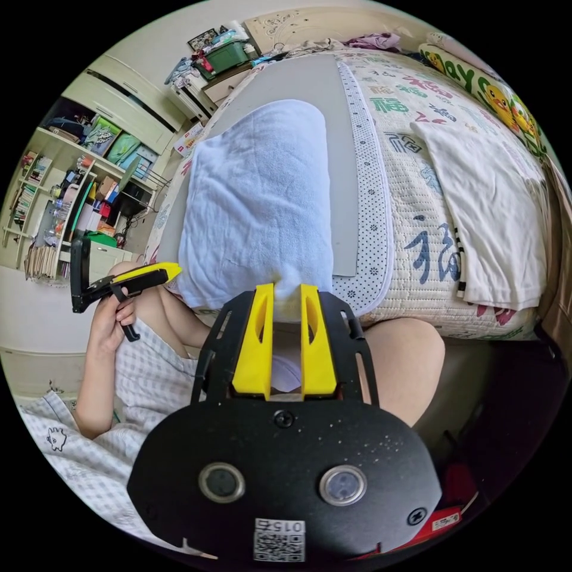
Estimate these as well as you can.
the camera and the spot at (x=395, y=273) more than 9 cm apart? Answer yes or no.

yes

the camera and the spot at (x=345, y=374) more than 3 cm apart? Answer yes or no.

yes

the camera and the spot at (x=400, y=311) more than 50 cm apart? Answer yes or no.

no

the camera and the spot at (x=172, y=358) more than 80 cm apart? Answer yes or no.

no

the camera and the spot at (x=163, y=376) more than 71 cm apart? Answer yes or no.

no

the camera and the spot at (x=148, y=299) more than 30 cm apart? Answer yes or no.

yes

